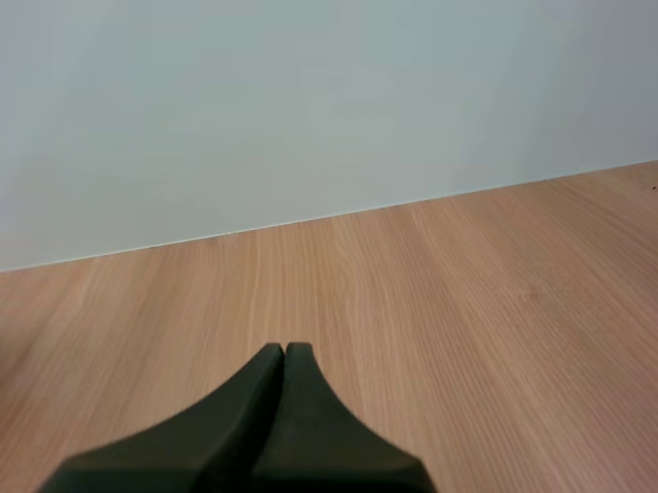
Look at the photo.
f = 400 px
The camera sees pixel column 452, row 69 at a depth of thirty-six centimetres.
Pixel column 628, row 460 lies at roughly twenty centimetres from the camera.
Out of pixel column 386, row 118 and pixel column 486, row 418, closest to the camera is pixel column 486, row 418.
The estimated depth of pixel column 524, row 53 from the camera is thirty-six centimetres.
